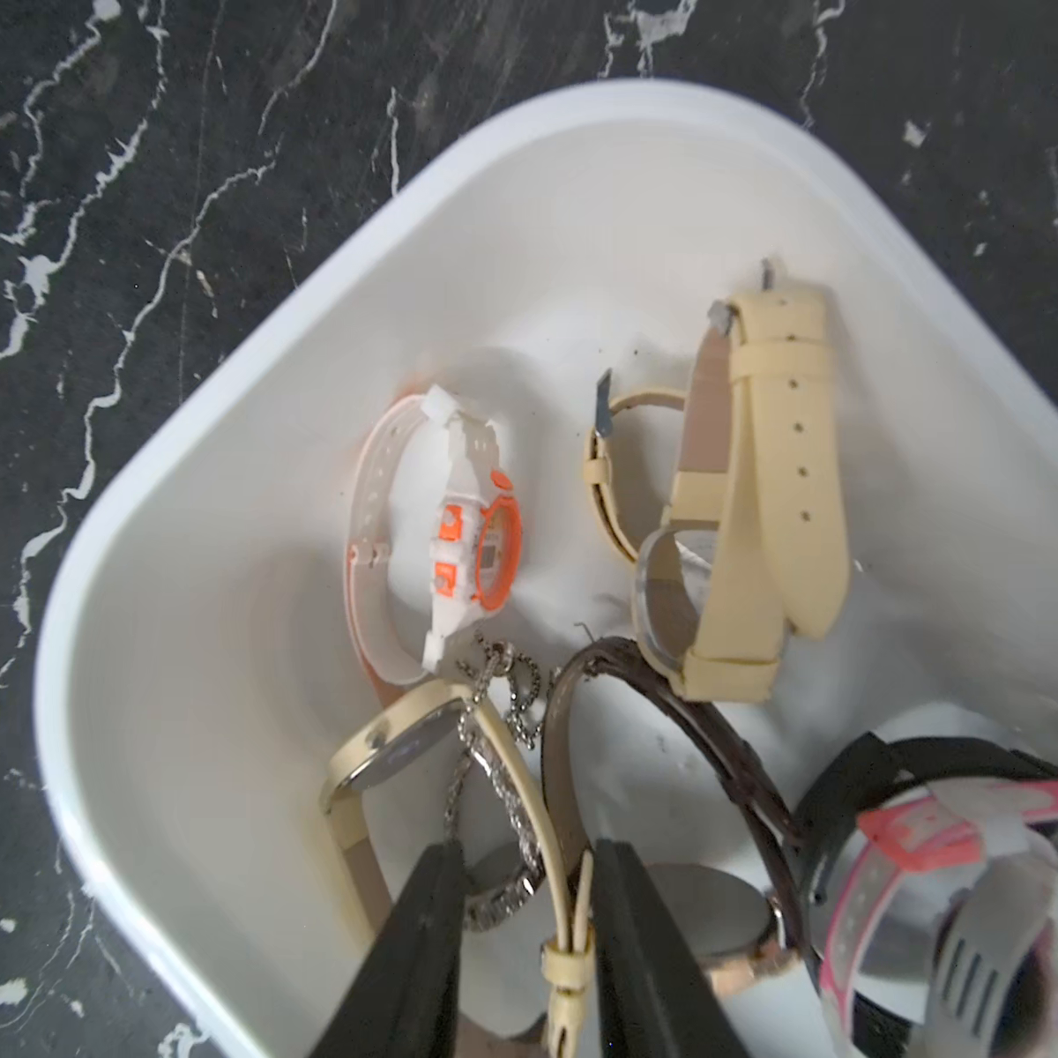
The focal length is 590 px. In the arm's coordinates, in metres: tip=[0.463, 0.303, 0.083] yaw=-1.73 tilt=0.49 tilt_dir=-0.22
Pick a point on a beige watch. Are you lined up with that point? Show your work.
Beige watch: at (753, 516)
Spot straight below the gripper: (535, 798)
Offset right in the picture ≈ 0.038 m
Offset up in the picture ≈ 0.054 m
Picture right, in the arm's axes = (cos(yaw), sin(yaw)) = (cos(-1.73), sin(-1.73)) = (-0.159, -0.987)
Picture up, in the arm's axes = (-sin(yaw), cos(yaw)) = (0.987, -0.159)
Move = offset right × picture right + offset up × picture up = 0.038 × (-0.159, -0.987) + 0.054 × (0.987, -0.159) = (0.047, -0.046) m
Goal = tip + move = (0.463, 0.303) + (0.047, -0.046) = (0.510, 0.257) m
Distance to move = √(0.047² + (-0.046)²) = 0.066 m
Lined up (within 0.02 m)? 0.066 ≥ 0.02, so no
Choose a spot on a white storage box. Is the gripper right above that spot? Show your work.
White storage box: at (588, 233)
Spot straight below the gripper: (535, 798)
Offset right in the picture ≈ 0.011 m
Offset up in the picture ≈ 0.113 m
Picture right, in the arm's axes = (cos(yaw), sin(yaw)) = (cos(-1.73), sin(-1.73)) = (-0.159, -0.987)
Picture up, in the arm's axes = (-sin(yaw), cos(yaw)) = (0.987, -0.159)
Move = offset right × picture right + offset up × picture up = 0.011 × (-0.159, -0.987) + 0.113 × (0.987, -0.159) = (0.110, -0.029) m
Goal = tip + move = (0.463, 0.303) + (0.110, -0.029) = (0.573, 0.274) m
Distance to move = √(0.110² + (-0.029)²) = 0.114 m
Lined up (within 0.02 m)? 0.114 ≥ 0.02, so no
